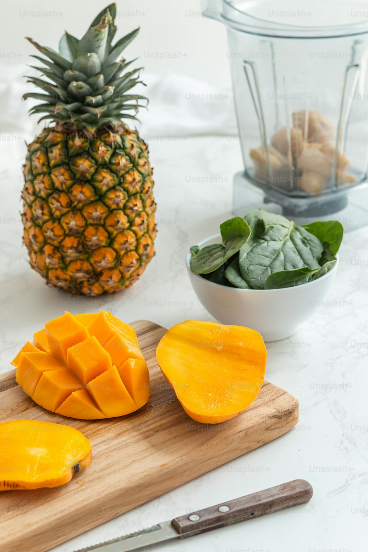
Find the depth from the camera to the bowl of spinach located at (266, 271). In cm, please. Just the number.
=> 72.8
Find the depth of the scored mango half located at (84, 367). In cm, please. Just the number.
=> 66.7
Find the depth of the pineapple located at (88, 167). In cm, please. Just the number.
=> 77.0
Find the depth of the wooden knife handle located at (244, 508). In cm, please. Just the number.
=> 60.4
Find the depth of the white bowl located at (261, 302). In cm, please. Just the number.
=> 72.7
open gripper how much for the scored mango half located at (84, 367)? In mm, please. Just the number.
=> 78
